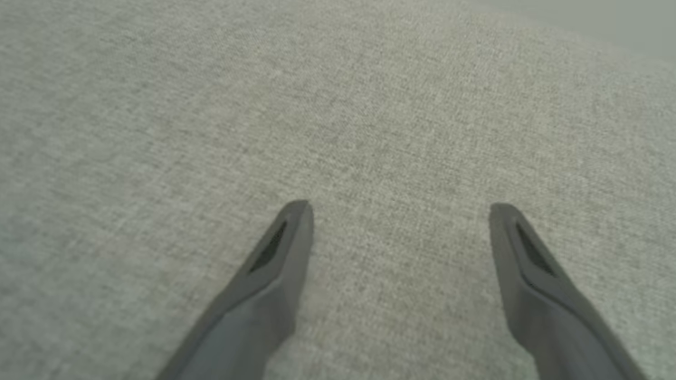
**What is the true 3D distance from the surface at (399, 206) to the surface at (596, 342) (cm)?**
About 6.0 cm.

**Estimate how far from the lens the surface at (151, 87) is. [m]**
About 0.140 m.

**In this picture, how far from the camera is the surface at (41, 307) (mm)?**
About 93 mm.

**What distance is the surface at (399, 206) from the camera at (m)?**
About 0.117 m.

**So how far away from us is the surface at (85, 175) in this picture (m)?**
About 0.115 m.

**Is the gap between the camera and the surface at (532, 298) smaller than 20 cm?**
Yes.

